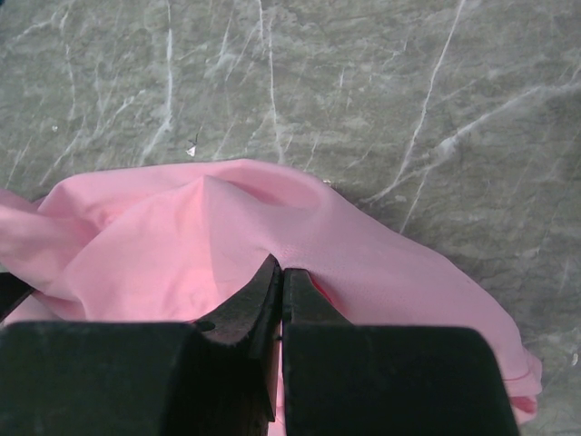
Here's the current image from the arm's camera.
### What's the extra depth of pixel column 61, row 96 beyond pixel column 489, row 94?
112 millimeters

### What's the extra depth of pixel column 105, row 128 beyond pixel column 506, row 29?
98 millimeters

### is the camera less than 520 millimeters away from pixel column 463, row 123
yes

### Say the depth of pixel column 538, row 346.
272 millimeters

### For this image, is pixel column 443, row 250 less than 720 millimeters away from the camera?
yes

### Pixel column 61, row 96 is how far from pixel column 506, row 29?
443 millimeters

